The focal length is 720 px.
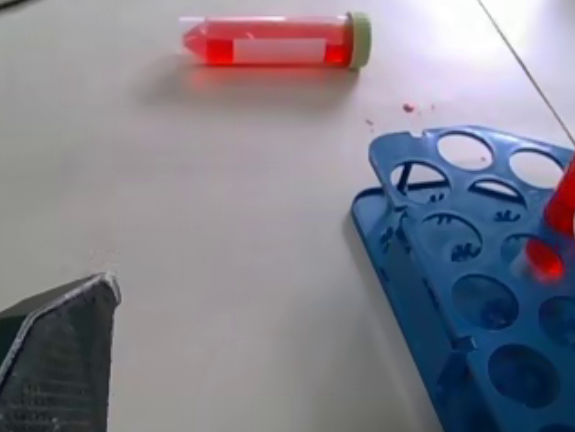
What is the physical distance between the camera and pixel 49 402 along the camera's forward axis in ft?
0.25

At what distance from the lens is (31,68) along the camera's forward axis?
406 mm

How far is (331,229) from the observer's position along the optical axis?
36.0cm

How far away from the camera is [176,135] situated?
38.9 cm

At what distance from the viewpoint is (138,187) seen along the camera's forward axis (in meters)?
0.36

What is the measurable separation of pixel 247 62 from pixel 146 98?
0.06 meters

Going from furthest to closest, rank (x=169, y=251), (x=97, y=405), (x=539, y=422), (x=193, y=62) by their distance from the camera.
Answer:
(x=193, y=62) > (x=169, y=251) > (x=539, y=422) > (x=97, y=405)

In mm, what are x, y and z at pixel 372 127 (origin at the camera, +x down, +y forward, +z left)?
(-51, 420, -50)

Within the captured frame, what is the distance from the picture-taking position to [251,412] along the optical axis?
11.14 inches

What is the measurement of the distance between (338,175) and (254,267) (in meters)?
0.08

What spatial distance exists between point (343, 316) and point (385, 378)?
3.5 cm

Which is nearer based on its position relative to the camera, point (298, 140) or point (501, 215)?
point (501, 215)

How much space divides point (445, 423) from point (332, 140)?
7.14 inches

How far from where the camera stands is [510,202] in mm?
321

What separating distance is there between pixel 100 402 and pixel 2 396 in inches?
0.97

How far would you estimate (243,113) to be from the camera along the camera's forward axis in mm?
412

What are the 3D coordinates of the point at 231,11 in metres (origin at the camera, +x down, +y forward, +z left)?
(-0.135, 0.480, 0.037)

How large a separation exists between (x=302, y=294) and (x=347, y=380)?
47 millimetres

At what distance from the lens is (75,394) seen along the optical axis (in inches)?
3.26

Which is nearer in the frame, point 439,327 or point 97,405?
point 97,405

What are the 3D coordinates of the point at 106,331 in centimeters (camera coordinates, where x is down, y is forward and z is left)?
(1.6, 9.8, 2.5)

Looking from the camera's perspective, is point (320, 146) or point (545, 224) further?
point (320, 146)

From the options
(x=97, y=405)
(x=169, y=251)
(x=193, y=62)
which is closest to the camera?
(x=97, y=405)
